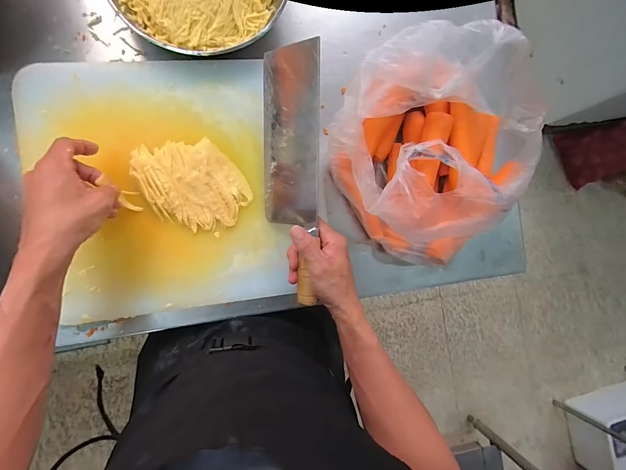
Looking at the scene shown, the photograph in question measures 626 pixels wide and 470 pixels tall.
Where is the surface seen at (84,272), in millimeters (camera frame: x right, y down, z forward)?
(-301, 50, 414)

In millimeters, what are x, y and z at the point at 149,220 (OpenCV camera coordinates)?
(-225, -20, 431)

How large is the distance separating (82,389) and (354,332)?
1380 mm

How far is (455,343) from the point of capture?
148.9 cm

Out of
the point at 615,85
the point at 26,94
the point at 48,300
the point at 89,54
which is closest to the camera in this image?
the point at 48,300

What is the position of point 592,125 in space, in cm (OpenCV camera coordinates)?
(145.0, -56.8, 163.0)

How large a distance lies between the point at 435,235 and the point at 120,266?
0.424m

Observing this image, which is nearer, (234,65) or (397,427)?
(397,427)

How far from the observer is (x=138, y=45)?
465 millimetres

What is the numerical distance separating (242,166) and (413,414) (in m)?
0.388

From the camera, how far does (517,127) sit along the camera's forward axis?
1.373ft

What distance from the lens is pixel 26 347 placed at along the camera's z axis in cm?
28.2

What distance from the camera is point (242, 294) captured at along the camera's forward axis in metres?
0.448

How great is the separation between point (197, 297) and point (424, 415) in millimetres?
326

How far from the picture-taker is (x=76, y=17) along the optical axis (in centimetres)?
44.8

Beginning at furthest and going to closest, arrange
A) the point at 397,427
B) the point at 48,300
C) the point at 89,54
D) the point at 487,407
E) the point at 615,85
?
1. the point at 487,407
2. the point at 615,85
3. the point at 89,54
4. the point at 397,427
5. the point at 48,300

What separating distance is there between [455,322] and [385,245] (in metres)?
1.239

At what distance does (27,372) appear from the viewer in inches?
11.17

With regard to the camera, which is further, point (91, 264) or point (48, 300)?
point (91, 264)

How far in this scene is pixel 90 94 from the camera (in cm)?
41.9

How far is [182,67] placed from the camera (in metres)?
0.443

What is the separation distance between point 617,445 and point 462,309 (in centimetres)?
80.0
